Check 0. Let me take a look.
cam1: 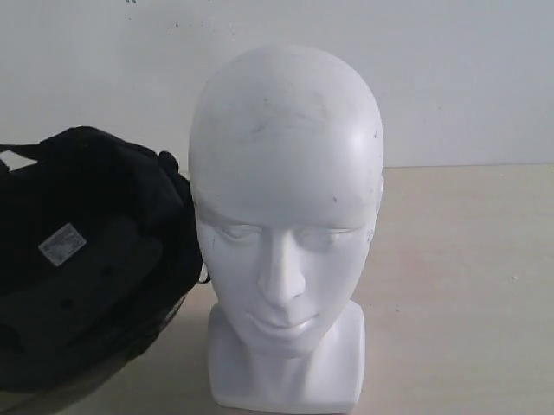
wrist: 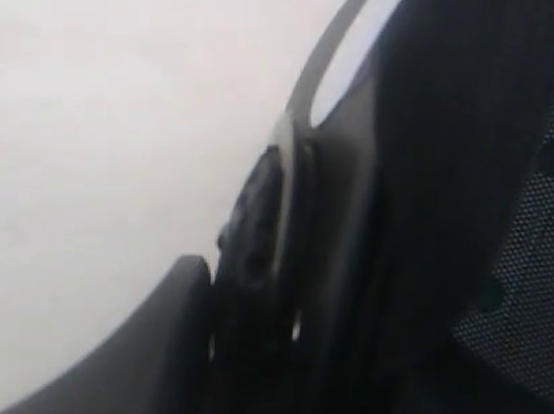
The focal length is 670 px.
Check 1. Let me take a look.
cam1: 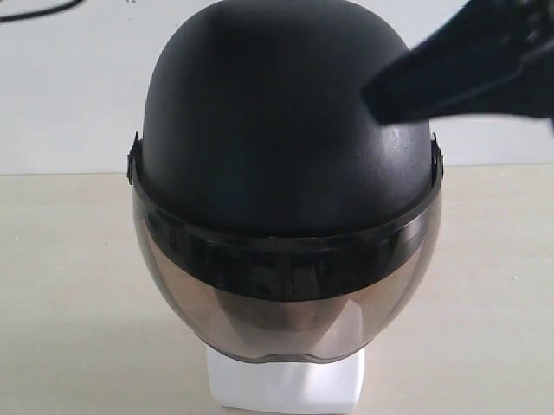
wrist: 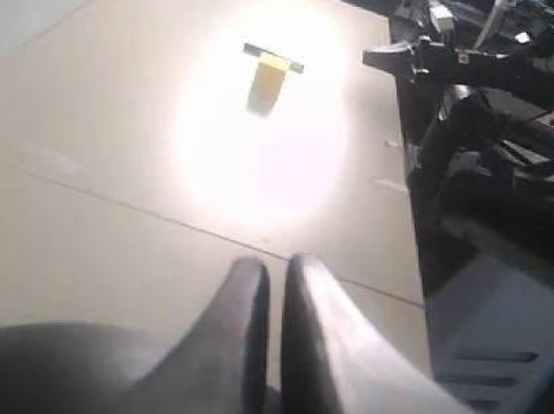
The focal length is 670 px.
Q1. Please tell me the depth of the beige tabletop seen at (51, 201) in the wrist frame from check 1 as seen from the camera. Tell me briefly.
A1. Roughly 788 millimeters from the viewpoint.

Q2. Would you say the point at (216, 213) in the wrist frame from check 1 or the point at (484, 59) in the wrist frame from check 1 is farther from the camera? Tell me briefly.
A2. The point at (484, 59) in the wrist frame from check 1 is further away.

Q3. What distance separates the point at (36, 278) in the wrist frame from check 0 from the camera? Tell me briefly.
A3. Roughly 344 millimeters.

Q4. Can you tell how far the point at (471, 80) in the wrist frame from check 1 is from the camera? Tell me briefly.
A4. Close to 1034 millimeters.

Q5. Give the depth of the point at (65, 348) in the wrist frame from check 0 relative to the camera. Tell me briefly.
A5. The depth is 344 millimeters.

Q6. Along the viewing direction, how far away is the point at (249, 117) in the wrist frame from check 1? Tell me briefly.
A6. About 1105 millimeters from the camera.

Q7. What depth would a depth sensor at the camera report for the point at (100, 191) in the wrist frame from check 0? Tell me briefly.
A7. The camera is 345 millimeters from the point at (100, 191) in the wrist frame from check 0.

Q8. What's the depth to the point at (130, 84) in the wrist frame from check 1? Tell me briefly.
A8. 1071 millimeters, roughly.

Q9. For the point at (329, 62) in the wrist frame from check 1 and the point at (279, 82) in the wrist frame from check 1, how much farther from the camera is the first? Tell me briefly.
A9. The point at (329, 62) in the wrist frame from check 1 is farther by 247 millimeters.

